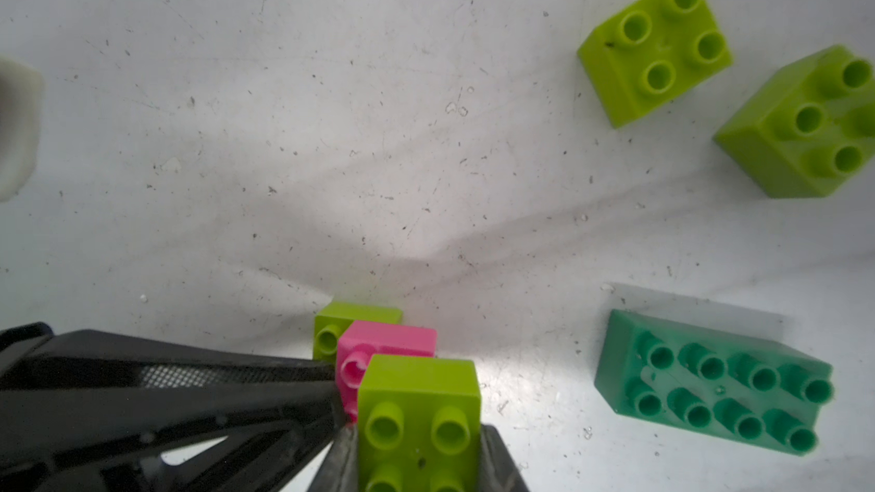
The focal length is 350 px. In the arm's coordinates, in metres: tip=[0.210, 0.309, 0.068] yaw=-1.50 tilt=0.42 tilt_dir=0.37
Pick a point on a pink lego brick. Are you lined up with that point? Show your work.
Pink lego brick: pixel (368, 338)
Where the gripper would land: (424, 445)
Gap right in the picture ≈ -0.021 m
Gap up in the picture ≈ 0.021 m
Picture right, in the arm's axes = (cos(yaw), sin(yaw)) = (cos(-1.50), sin(-1.50)) = (0.071, -0.997)
Picture up, in the arm's axes = (-sin(yaw), cos(yaw)) = (0.997, 0.071)
Move = gap right × picture right + gap up × picture up = -0.021 × (0.071, -0.997) + 0.021 × (0.997, 0.071) = (0.019, 0.022) m
Target = tip + move = (0.210, 0.309) + (0.019, 0.022) = (0.229, 0.331) m
Distance to move = √(0.019² + 0.022²) = 0.029 m
Lined up (within 0.02 m)? 0.029 ≥ 0.02, so no
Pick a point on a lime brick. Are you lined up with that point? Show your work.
Lime brick: pixel (420, 394)
Where the gripper would land: (424, 445)
Gap right in the picture ≈ 0.000 m
Gap up in the picture ≈ 0.015 m
Picture right, in the arm's axes = (cos(yaw), sin(yaw)) = (cos(-1.50), sin(-1.50)) = (0.071, -0.997)
Picture up, in the arm's axes = (-sin(yaw), cos(yaw)) = (0.997, 0.071)
Move = gap right × picture right + gap up × picture up = 0.000 × (0.071, -0.997) + 0.015 × (0.997, 0.071) = (0.015, 0.001) m
Target = tip + move = (0.210, 0.309) + (0.015, 0.001) = (0.225, 0.310) m
Distance to move = √(0.015² + 0.001²) = 0.015 m
Lined up (within 0.02 m)? 0.015 < 0.02, so yes
